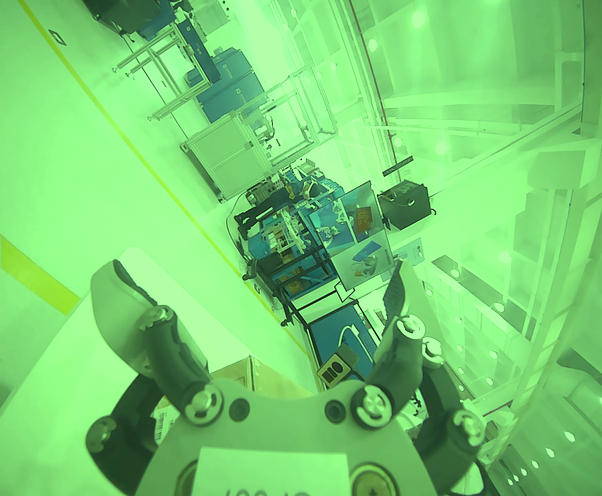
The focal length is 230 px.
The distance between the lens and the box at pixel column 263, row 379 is 0.3 metres.
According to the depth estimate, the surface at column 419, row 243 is 3.5 metres from the camera.
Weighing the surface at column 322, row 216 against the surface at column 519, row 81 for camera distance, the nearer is the surface at column 322, row 216.
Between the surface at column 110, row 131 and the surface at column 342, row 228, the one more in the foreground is the surface at column 110, row 131.
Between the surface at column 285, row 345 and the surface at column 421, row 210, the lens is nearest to the surface at column 285, row 345.
